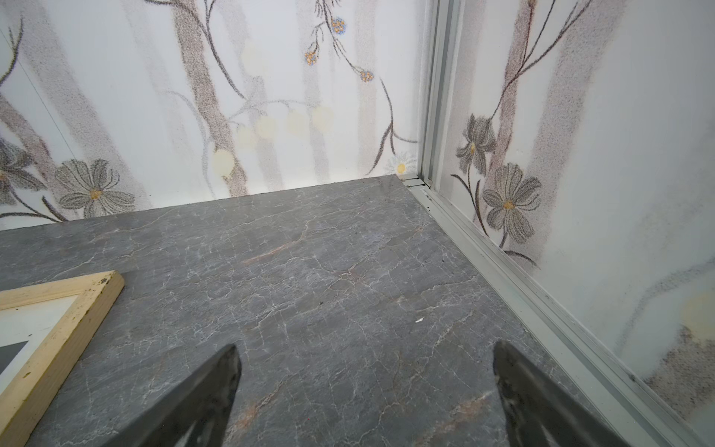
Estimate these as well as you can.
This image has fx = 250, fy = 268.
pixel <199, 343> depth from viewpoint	23.1 centimeters
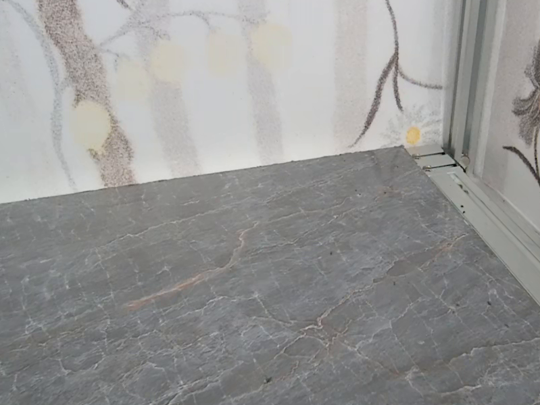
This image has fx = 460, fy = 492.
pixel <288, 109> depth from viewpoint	50.8 centimeters
